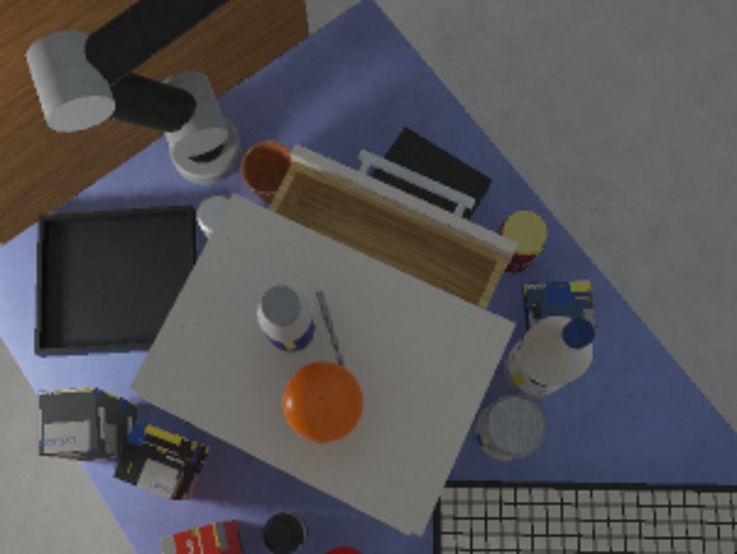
The distance from the camera to the can at (510, 427) is 1.18 m.
The depth of the bottle at (549, 356) is 1.09 m.
Behind the box at (160, 462), at a greater camera distance, sits the cup at (265, 167), by 0.20 m.
The image puts the spot at pixel (441, 30) at a depth of 2.16 m.
The cup at (265, 167) and the bottle at (549, 356) are 0.49 m apart.
Of the pair the spot at pixel (89, 167) and the spot at pixel (508, 432), the one farther out is the spot at pixel (89, 167).
The real-world distance between the can at (510, 427) and the box at (160, 462) is approximately 0.42 m.
